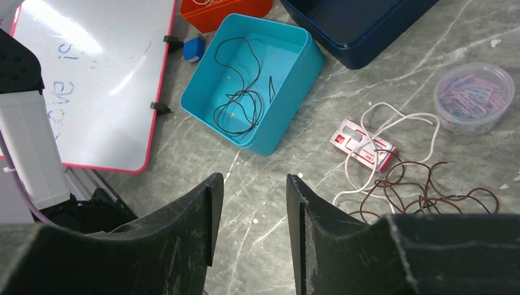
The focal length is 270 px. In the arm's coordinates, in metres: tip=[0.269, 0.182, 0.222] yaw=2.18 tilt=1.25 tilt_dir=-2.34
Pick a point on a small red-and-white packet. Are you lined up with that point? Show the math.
Small red-and-white packet: pixel (349, 137)
Going straight down, the gripper lands at: (350, 210)
Gap right in the image ≈ 0.013 m
Gap up in the image ≈ 0.086 m
Image right, in the arm's axes = (cos(yaw), sin(yaw)) = (cos(2.18), sin(2.18)) = (-0.572, 0.820)
Image up, in the arm's axes = (-sin(yaw), cos(yaw)) = (-0.820, -0.572)
Move = gap right × image right + gap up × image up = 0.013 × (-0.572, 0.820) + 0.086 × (-0.820, -0.572) = (-0.078, -0.039) m
New position = tip + move = (0.269, 0.182) + (-0.078, -0.039) = (0.191, 0.143) m
Distance to move = √((-0.078)² + (-0.039)²) = 0.087 m
Lined up (within 0.02 m)? 0.087 ≥ 0.02, so no
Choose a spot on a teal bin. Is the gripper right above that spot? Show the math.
Teal bin: pixel (280, 43)
Going straight down, the gripper lands at: (350, 210)
Gap right in the image ≈ -0.083 m
Gap up in the image ≈ 0.276 m
Image right, in the arm's axes = (cos(yaw), sin(yaw)) = (cos(2.18), sin(2.18)) = (-0.572, 0.820)
Image up, in the arm's axes = (-sin(yaw), cos(yaw)) = (-0.820, -0.572)
Move = gap right × image right + gap up × image up = -0.083 × (-0.572, 0.820) + 0.276 × (-0.820, -0.572) = (-0.179, -0.226) m
New position = tip + move = (0.269, 0.182) + (-0.179, -0.226) = (0.090, -0.044) m
Distance to move = √((-0.179)² + (-0.226)²) = 0.288 m
Lined up (within 0.02 m)? 0.288 ≥ 0.02, so no
